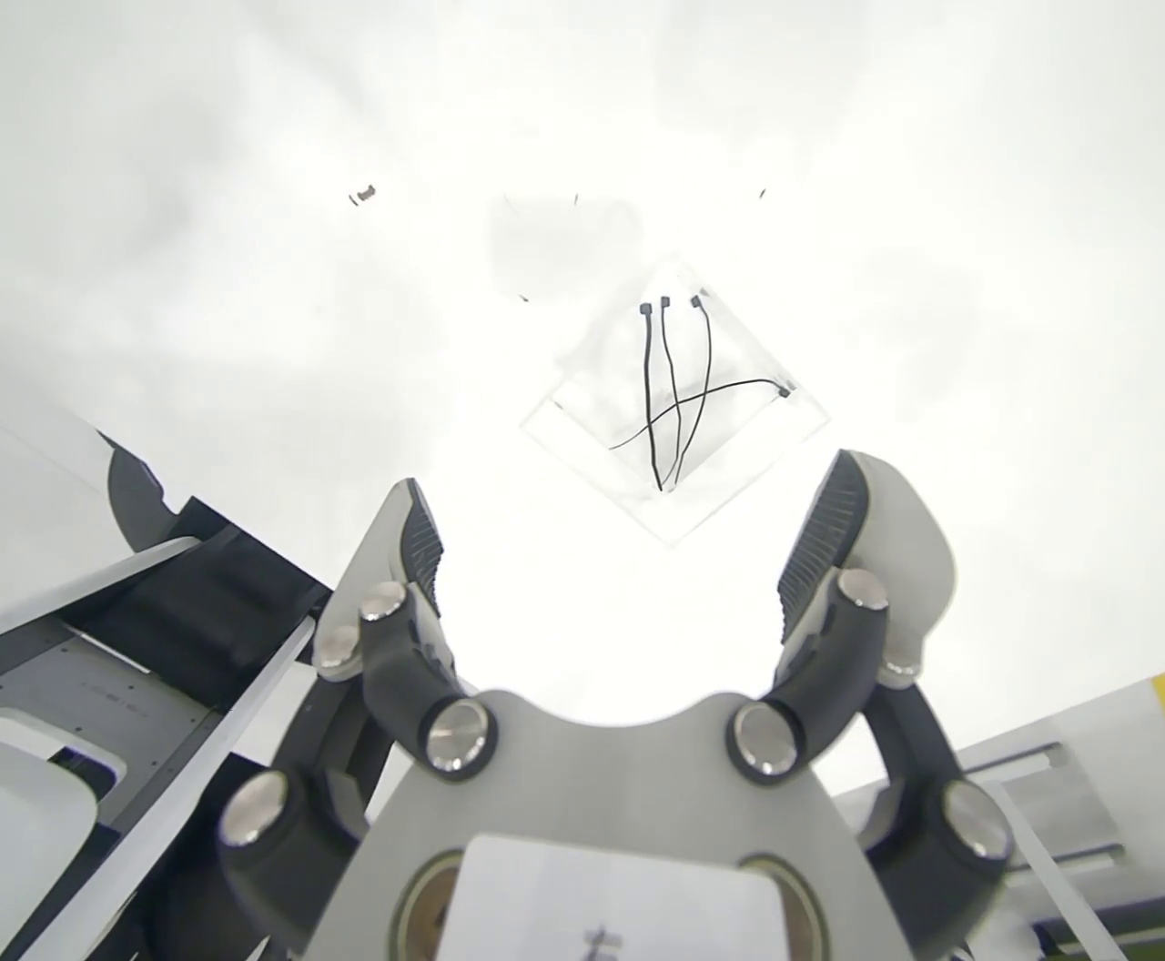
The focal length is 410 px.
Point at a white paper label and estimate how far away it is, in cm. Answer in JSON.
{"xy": [523, 899], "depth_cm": 4.3}
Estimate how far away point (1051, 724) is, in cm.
130.4
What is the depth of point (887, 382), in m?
0.20
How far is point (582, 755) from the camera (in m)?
0.06
